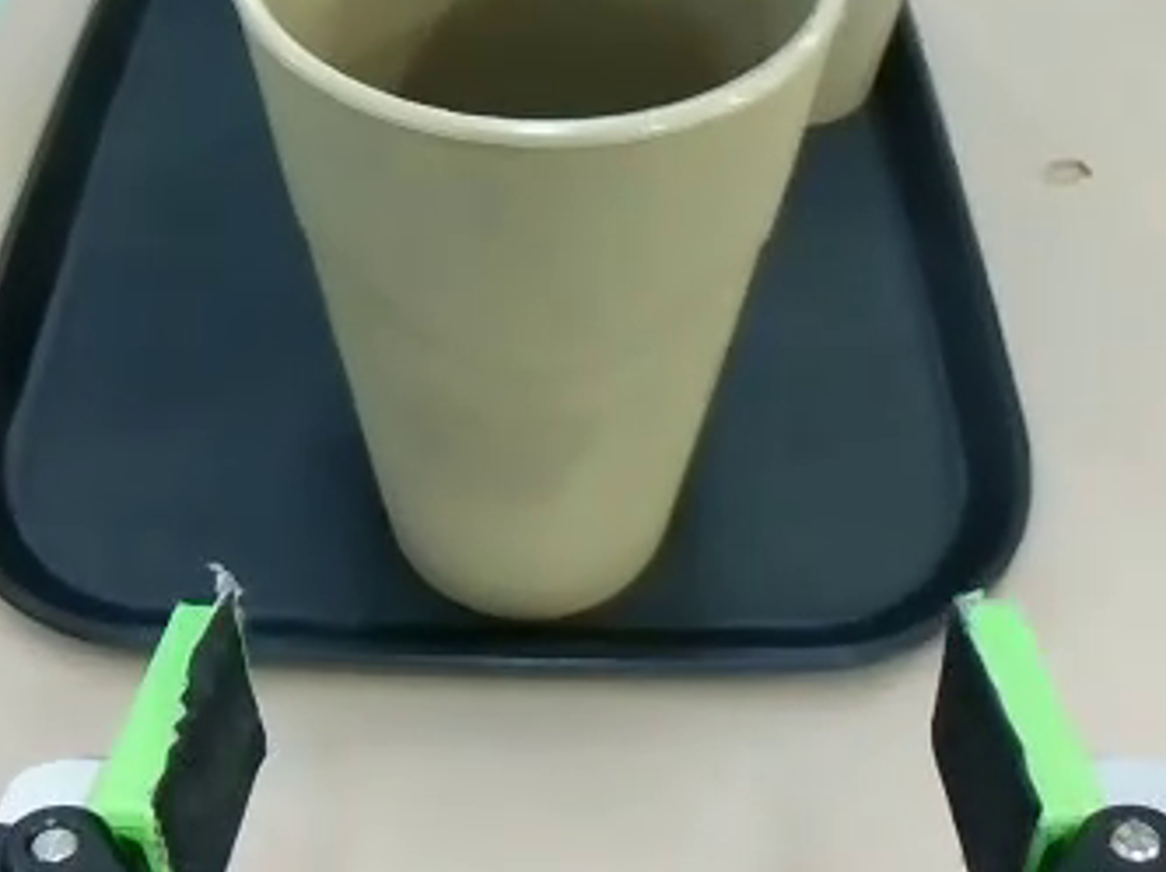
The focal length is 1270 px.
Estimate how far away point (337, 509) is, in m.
0.289
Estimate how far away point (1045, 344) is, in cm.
33.0
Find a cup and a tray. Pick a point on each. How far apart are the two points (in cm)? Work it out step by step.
Cup: at (540, 5), depth ≈ 22.9 cm
Tray: at (152, 425), depth ≈ 30.1 cm
Difference in the image plane ≈ 13.1 cm
Depth difference = 30.1 - 22.9 = 7.2 cm
Straight-line distance = √(difference in the image plane² + depth difference²) = √(13.1² + 7.2²) = 14.9 cm
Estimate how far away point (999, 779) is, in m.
0.109
